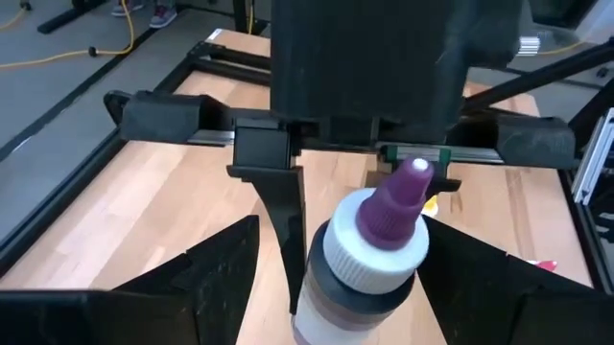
Measure the spot at pixel (504, 87) to the spot at pixel (66, 76), straight line.
(a) 493.6 centimetres (b) 120.6 centimetres (c) 244.0 centimetres (d) 59.6 centimetres
=> (c) 244.0 centimetres
Tell me the distance from the camera to the spot at pixel (347, 61).
(a) 7.8 centimetres (b) 13.3 centimetres
=> (a) 7.8 centimetres
Which of the spot at pixel (260, 164) or the spot at pixel (164, 59) is the shorter distance from the camera?
(a) the spot at pixel (260, 164) (b) the spot at pixel (164, 59)
=> (a) the spot at pixel (260, 164)
Please tell me the depth of the spot at pixel (504, 87) as seen from the camera.
(a) 50.6 centimetres (b) 95.2 centimetres
=> (a) 50.6 centimetres
Which of these two is further from the camera: the spot at pixel (577, 133), the spot at pixel (75, 274)?
(a) the spot at pixel (577, 133) (b) the spot at pixel (75, 274)
=> (a) the spot at pixel (577, 133)
